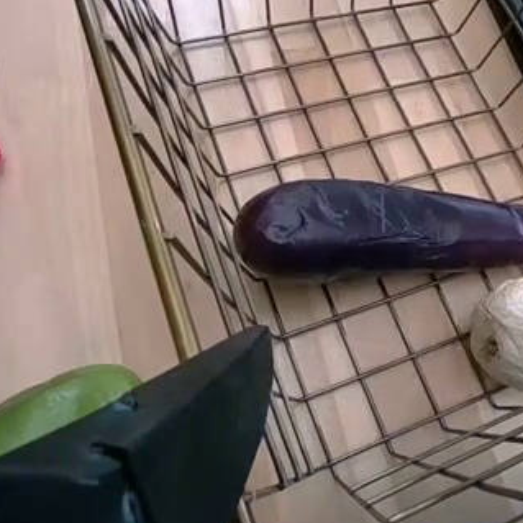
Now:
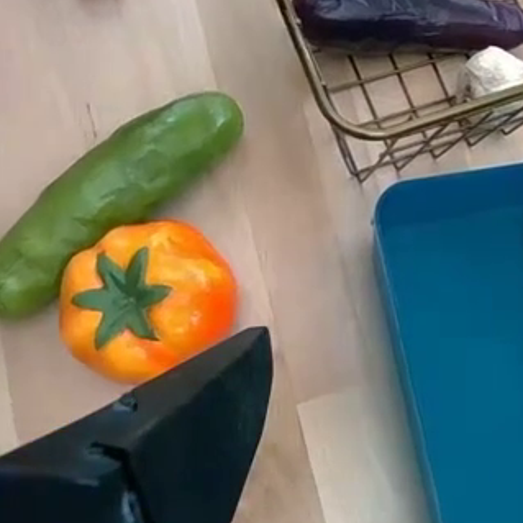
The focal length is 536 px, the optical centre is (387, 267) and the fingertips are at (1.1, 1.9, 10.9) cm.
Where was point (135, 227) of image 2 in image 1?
out of view
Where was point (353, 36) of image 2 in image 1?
[326, 266]
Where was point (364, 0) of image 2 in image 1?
[341, 221]
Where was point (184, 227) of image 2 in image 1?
out of view
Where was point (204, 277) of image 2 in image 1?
out of view
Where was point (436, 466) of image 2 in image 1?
out of view
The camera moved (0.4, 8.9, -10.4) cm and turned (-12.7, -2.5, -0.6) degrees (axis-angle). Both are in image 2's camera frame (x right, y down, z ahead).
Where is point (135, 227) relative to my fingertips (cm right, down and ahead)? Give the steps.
In image 1: out of view, so can't triangulate
Depth by eye: about 25.4 cm
Right of the camera: about -12.1 cm
Down from the camera: about -1.9 cm
Offset = (right, down, depth) - fingertips = (-12.1, -1.9, 25.4) - (1.1, 1.9, 10.9) = (-13.2, -3.8, 14.5) cm
Between the fingers? no
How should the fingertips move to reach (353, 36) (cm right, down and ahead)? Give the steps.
In image 1: (326, 266)
Lens distortion: small
Corrected for the turn = (326, 266) rotated by (12.7, 2.5, 0.6) degrees = (349, 145)
Disparity in y = 145 - 36 = 109 px
Pixels from centre = 145 - 267 = -122 px
Depth = (focal length * move down - pixels from centre * move ahead) / disparity = (536 * 8.9 - (-122) * (-10.4)) / 109 = (4770.4 - 1268.8) / 109 = 3501.6 / 109 = 32.1 cm
Right of the camera = (x - centre x) * depth / focal length = (353 - 387) * 32.1 / 536 = -2.0 cm
Down from the camera = (y - centre y) * depth / focal length = (36 - 267) * 32.1 / 536 = -13.8 cm
Offset = (right, down, depth) - fingertips = (-2.0, -13.8, 32.1) - (1.1, 1.9, 10.9) = (-3.1, -15.7, 21.2) cm
Between the fingers? no
